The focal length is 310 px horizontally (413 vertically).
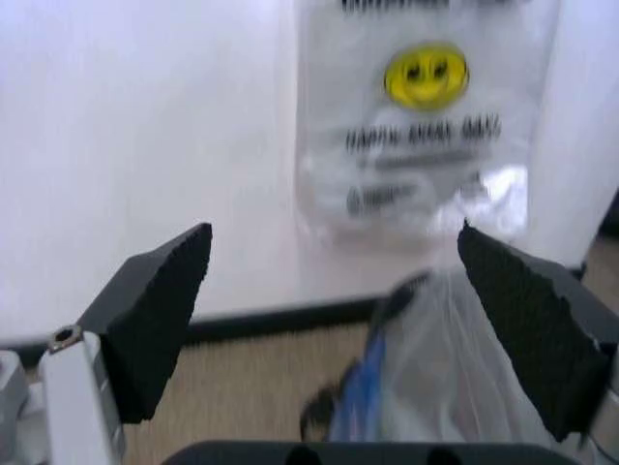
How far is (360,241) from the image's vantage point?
479mm

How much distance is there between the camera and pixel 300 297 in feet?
1.920

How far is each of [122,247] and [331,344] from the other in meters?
0.382

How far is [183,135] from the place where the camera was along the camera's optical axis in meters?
0.423

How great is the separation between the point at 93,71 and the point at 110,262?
0.702 ft

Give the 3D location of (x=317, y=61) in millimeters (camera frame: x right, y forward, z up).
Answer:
(11, 383, 158)

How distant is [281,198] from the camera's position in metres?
0.491

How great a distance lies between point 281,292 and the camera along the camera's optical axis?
57.1 cm

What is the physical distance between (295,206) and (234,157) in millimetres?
103

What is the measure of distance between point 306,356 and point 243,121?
337 mm

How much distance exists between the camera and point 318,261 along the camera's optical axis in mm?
554

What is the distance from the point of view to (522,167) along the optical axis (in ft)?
1.505

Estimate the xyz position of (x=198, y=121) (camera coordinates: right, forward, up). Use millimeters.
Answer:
(-148, 420, 113)

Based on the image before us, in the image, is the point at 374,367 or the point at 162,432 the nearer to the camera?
the point at 374,367

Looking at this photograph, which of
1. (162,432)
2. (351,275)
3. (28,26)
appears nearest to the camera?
(28,26)

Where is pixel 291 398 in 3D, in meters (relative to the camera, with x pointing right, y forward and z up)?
(-0.029, 0.532, -0.209)

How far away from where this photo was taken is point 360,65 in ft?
1.306

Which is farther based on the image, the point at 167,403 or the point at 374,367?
the point at 167,403

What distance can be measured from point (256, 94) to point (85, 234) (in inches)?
11.68

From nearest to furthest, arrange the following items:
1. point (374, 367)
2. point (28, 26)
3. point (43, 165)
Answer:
point (374, 367)
point (28, 26)
point (43, 165)

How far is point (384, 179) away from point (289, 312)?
0.873 feet

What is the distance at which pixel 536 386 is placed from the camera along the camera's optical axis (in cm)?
8.6

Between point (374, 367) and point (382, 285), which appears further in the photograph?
point (382, 285)
